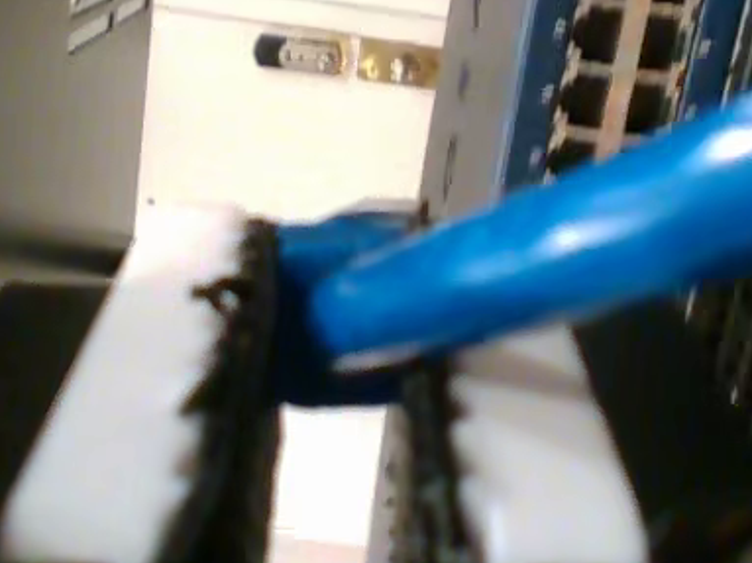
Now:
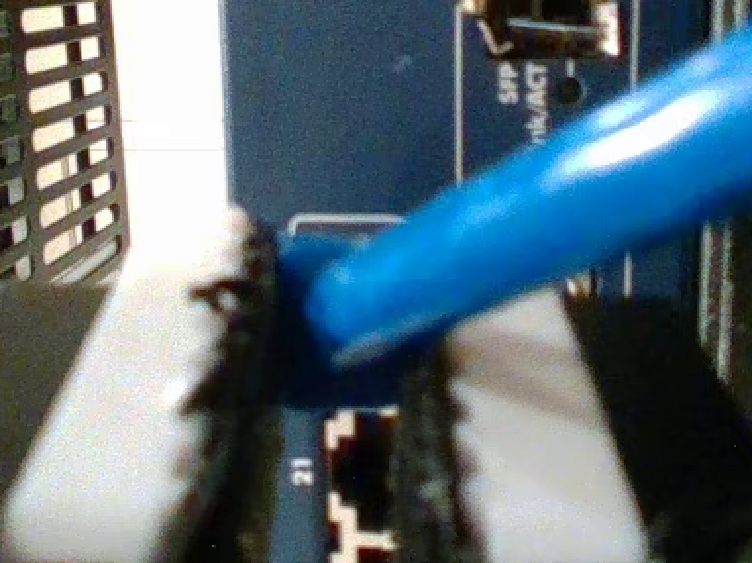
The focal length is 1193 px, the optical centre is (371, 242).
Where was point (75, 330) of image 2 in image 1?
on the gripper
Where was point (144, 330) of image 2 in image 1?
moved
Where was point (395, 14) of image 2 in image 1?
out of view
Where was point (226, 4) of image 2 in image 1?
out of view
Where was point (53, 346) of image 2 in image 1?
on the gripper
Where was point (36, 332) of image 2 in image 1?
on the gripper
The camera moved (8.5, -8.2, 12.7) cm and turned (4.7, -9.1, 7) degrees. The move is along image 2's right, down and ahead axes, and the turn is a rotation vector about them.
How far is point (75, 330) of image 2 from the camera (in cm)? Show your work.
In image 1: it moves with the camera, so can't triangulate
Depth: about 8.5 cm
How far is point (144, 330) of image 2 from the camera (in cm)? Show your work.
In image 1: it moved, so can't triangulate
Depth: about 8.4 cm
